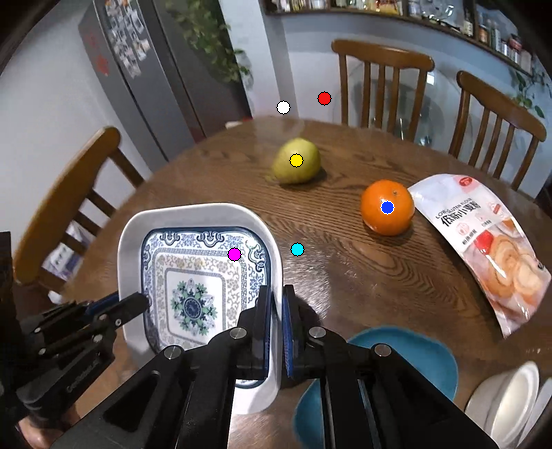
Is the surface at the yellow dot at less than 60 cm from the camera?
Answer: yes
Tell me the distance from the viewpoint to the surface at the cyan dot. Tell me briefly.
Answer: About 22.8 cm.
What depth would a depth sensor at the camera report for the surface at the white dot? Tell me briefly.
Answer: It's 107.7 cm away.
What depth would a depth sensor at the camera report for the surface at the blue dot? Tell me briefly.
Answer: Estimated at 18.6 cm.
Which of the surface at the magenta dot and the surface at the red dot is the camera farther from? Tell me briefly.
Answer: The more distant is the surface at the red dot.
